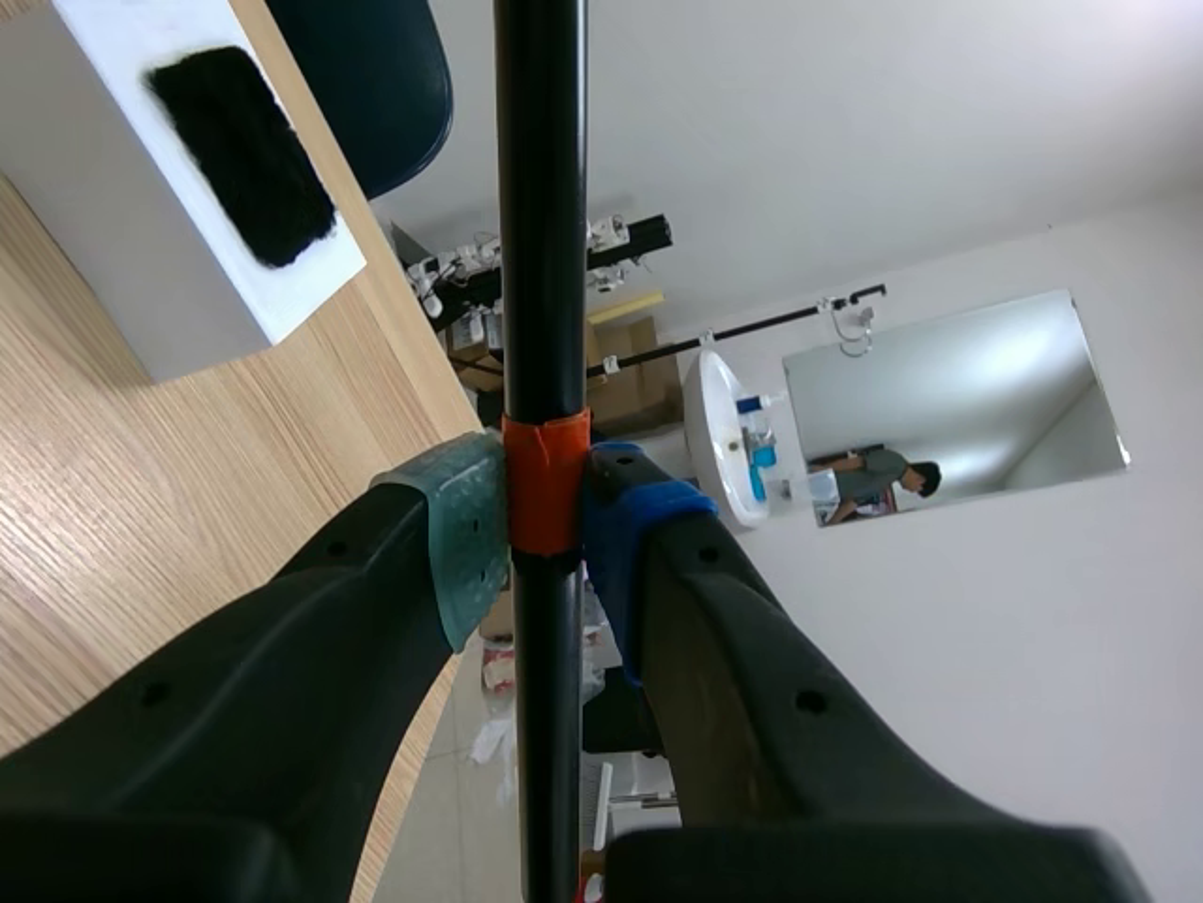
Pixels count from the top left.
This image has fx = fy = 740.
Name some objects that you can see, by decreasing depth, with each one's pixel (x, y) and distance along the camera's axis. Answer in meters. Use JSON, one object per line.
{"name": "cardboard box", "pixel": [643, 397], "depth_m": 2.511}
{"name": "wall mirror", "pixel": [1008, 396], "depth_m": 2.420}
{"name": "white sink", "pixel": [713, 392], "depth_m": 2.274}
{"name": "clear plastic bag", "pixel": [497, 736], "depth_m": 2.108}
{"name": "dark blue chair", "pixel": [376, 72], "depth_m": 0.599}
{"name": "white box", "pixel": [85, 142], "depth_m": 0.307}

